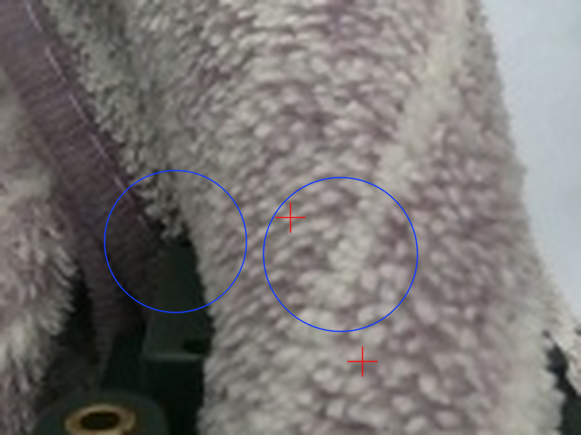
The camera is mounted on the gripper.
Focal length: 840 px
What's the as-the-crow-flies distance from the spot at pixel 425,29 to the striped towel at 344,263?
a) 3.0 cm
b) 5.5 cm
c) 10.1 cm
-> a)
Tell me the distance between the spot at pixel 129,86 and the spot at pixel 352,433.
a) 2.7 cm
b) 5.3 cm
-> b)
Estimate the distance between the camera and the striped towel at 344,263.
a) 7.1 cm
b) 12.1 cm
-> a)
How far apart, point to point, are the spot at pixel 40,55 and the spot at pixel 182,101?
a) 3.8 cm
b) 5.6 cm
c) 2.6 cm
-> c)
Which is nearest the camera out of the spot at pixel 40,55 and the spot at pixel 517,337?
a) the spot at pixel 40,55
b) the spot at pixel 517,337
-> b)
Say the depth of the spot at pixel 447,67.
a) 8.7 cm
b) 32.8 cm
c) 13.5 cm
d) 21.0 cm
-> a)
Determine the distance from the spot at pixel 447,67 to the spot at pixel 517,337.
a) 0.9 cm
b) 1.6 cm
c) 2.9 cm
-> c)
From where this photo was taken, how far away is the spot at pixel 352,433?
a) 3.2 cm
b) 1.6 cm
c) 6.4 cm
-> c)
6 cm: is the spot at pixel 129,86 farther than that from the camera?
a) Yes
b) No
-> a)
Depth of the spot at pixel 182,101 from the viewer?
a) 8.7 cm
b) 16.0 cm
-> a)
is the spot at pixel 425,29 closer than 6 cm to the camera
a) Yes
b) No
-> b)
